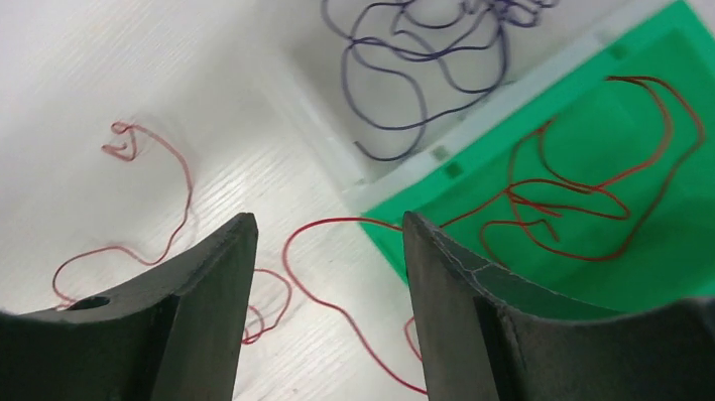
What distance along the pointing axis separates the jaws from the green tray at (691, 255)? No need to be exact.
about 0.02 meters
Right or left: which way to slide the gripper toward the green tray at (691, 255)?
right
